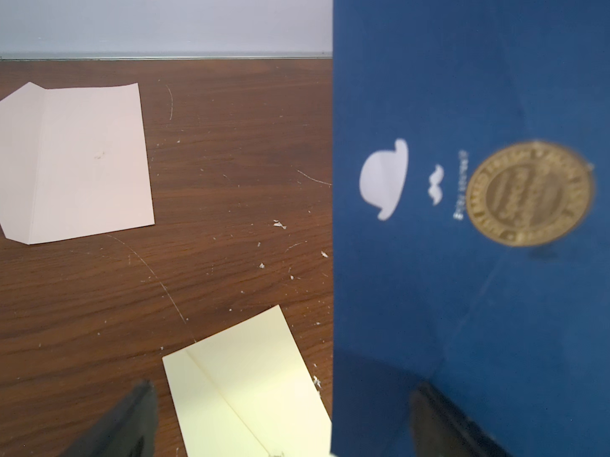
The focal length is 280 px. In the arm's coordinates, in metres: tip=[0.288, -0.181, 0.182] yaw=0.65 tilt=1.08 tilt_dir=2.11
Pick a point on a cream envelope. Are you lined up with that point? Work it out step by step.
Cream envelope: at (249, 407)
Spot straight below the gripper: (242, 415)
Offset right in the image ≈ 0.006 m
Offset up in the image ≈ 0.006 m
Image right, in the arm's axes = (cos(yaw), sin(yaw)) = (cos(0.65), sin(0.65)) = (0.796, 0.605)
Image up, in the arm's axes = (-sin(yaw), cos(yaw)) = (-0.605, 0.796)
Move = offset right * image right + offset up * image up = 0.006 * (0.796, 0.605) + 0.006 * (-0.605, 0.796) = (0.001, 0.008) m
Goal = tip + move = (0.288, -0.181) + (0.001, 0.008) = (0.289, -0.173) m
Length of the move = sqrt(0.001^2 + 0.008^2) = 0.008 m
Lined up (within 0.02 m)? 0.008 < 0.02, so yes
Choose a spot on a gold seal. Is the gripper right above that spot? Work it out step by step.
Gold seal: at (529, 189)
Spot straight below the gripper: (242, 415)
Offset right in the image ≈ 0.048 m
Offset up in the image ≈ 0.032 m
Image right, in the arm's axes = (cos(yaw), sin(yaw)) = (cos(0.65), sin(0.65)) = (0.796, 0.605)
Image up, in the arm's axes = (-sin(yaw), cos(yaw)) = (-0.605, 0.796)
Move = offset right * image right + offset up * image up = 0.048 * (0.796, 0.605) + 0.032 * (-0.605, 0.796) = (0.019, 0.055) m
Goal = tip + move = (0.288, -0.181) + (0.019, 0.055) = (0.307, -0.126) m
Length of the move = sqrt(0.019^2 + 0.055^2) = 0.058 m
Lined up (within 0.02 m)? 0.058 >= 0.02, so no
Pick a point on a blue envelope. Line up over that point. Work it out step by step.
Blue envelope: at (493, 51)
Spot straight below the gripper: (242, 415)
Offset right in the image ≈ 0.033 m
Offset up in the image ≈ 0.054 m
Image right, in the arm's axes = (cos(yaw), sin(yaw)) = (cos(0.65), sin(0.65)) = (0.796, 0.605)
Image up, in the arm's axes = (-sin(yaw), cos(yaw)) = (-0.605, 0.796)
Move = offset right * image right + offset up * image up = 0.033 * (0.796, 0.605) + 0.054 * (-0.605, 0.796) = (-0.006, 0.063) m
Goal = tip + move = (0.288, -0.181) + (-0.006, 0.063) = (0.282, -0.118) m
Length of the move = sqrt((-0.006)^2 + 0.063^2) = 0.063 m
Lined up before the move (within 0.02 m)? 0.063 >= 0.02, so no
